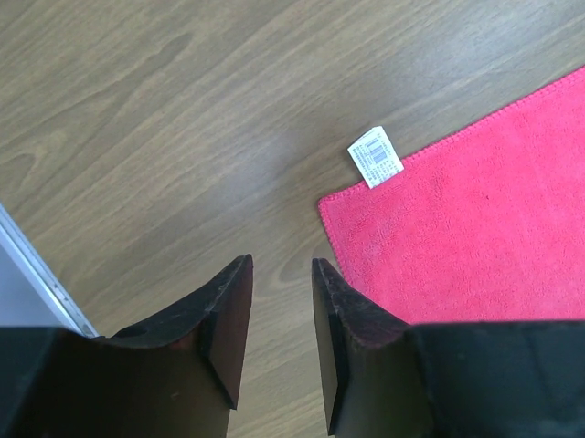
Question: Quick one: is the small white tag @ (372, 152) under 5 centimeters wide? Return a boolean.
Answer: true

Question: If you stretched a string from the small white tag @ (372, 152) straight to the red towel @ (472, 236), how long would it be (centimeters)? No need to be exact. Reply in plain English.
Answer: It's about 9 centimeters.

